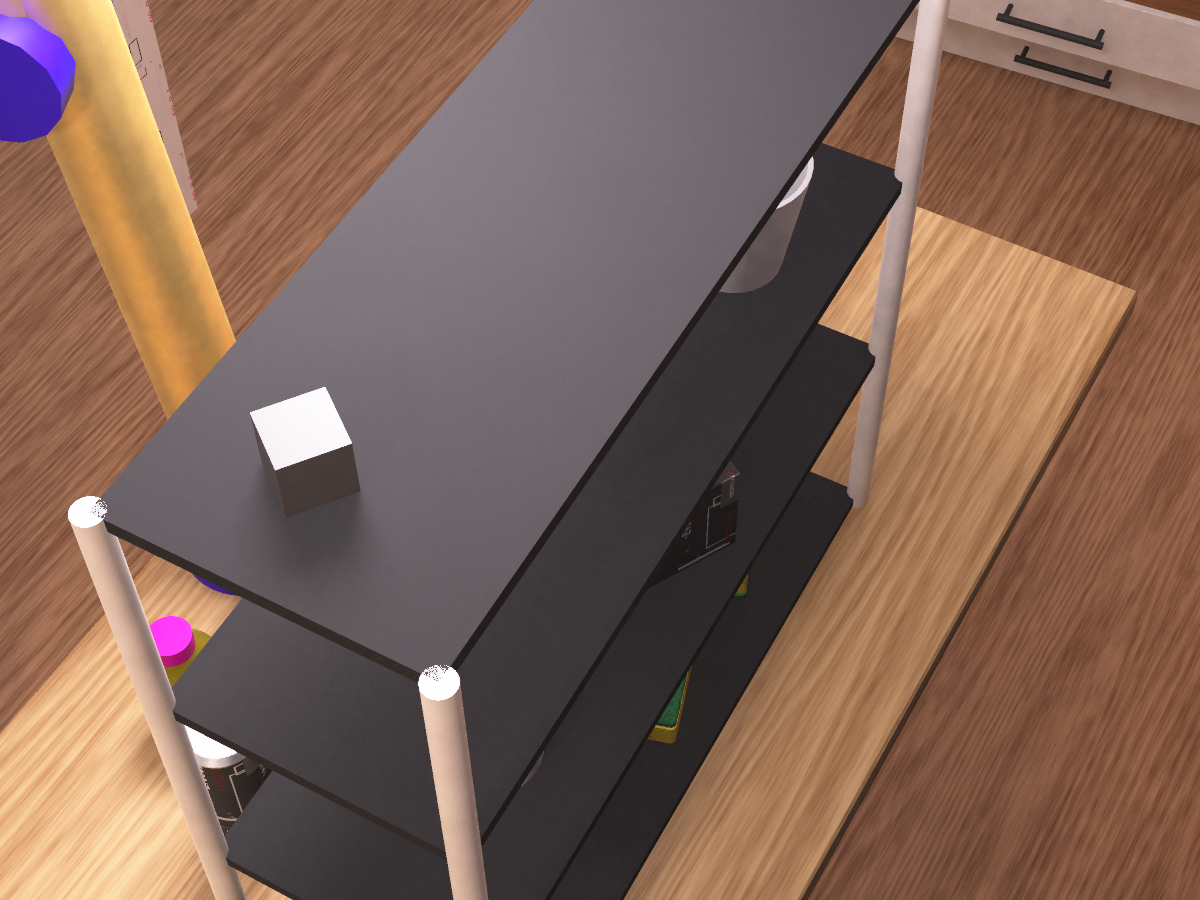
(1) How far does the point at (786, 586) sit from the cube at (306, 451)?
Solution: 0.64 m
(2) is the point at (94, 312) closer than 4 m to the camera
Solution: yes
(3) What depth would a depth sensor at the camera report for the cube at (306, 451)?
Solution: 0.81 m
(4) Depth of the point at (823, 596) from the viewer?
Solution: 1.39 m
